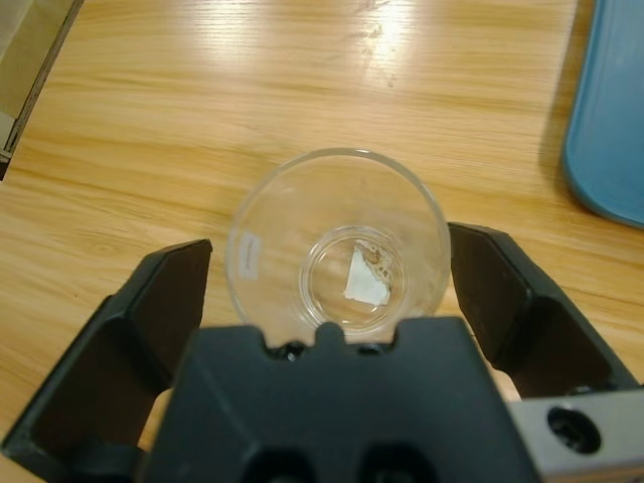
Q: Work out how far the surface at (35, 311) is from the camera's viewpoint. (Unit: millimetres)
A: roughly 221 mm
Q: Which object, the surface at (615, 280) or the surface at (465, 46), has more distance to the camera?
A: the surface at (465, 46)
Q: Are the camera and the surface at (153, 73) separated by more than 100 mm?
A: yes
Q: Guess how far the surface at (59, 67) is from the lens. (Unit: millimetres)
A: roughly 263 mm
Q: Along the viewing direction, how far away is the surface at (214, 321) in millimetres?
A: roughly 191 mm
